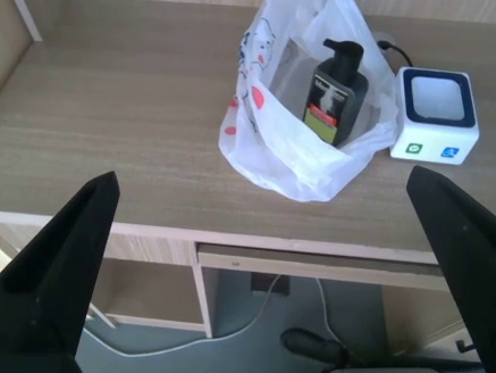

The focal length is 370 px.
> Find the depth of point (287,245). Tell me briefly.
Depth: 429mm.
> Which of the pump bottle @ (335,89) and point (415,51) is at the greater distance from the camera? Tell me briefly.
Point (415,51) lies farther out.
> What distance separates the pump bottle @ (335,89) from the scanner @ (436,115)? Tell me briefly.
~133mm
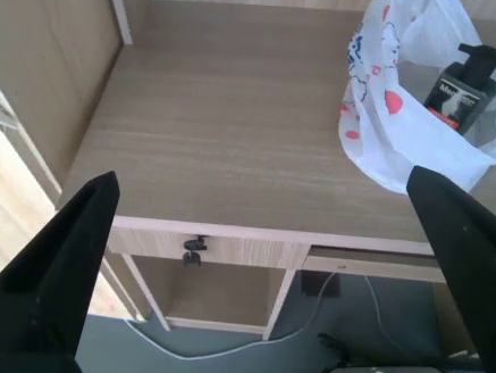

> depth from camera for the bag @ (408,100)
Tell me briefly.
The depth is 412mm.
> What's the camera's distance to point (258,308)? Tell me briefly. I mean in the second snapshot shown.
949mm from the camera.
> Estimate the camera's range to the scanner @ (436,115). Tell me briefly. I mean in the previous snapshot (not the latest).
I'd say 472mm.
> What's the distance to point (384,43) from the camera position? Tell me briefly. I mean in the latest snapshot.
Depth: 450mm.
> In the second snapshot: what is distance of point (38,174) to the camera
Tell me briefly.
Looks like 444mm.
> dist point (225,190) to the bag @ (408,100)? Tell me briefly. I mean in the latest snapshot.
roughly 221mm
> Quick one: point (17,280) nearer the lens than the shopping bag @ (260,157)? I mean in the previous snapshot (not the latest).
yes
